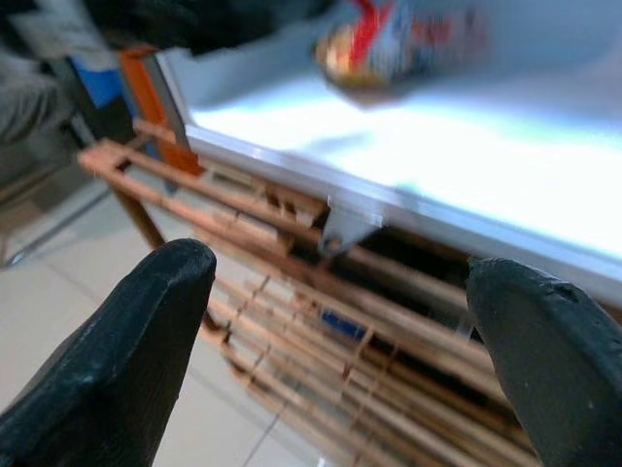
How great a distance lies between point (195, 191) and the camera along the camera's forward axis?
35.6cm

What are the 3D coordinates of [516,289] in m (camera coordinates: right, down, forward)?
(0.042, 0.012, 0.080)

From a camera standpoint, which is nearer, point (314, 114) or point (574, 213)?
point (574, 213)

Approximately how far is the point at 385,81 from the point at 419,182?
0.364ft

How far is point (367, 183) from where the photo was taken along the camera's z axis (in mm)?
263

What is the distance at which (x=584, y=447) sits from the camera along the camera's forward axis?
6.4 cm

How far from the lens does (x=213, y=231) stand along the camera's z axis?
12.68 inches

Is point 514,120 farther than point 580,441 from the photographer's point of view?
Yes

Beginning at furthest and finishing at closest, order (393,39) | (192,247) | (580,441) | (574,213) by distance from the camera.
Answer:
(393,39) > (574,213) > (192,247) > (580,441)

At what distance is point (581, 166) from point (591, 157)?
1.2 cm

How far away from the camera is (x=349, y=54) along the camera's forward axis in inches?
11.81

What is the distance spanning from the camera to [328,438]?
0.76 m

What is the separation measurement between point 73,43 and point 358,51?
0.20 metres

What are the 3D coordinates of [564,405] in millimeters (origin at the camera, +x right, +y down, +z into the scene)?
(44, 30, 68)

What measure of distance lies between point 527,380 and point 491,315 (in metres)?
0.02

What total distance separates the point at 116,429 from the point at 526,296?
0.08 m

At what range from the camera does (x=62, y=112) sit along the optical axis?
1.10 metres

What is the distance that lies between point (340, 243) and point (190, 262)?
0.654 ft

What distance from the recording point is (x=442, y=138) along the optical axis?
27.8 centimetres

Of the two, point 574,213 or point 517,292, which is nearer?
point 517,292

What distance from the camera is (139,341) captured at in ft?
0.21

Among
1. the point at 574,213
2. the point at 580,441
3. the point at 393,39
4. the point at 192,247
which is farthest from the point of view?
the point at 393,39

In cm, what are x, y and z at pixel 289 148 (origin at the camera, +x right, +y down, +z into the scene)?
(-1.7, -6.3, 30.5)
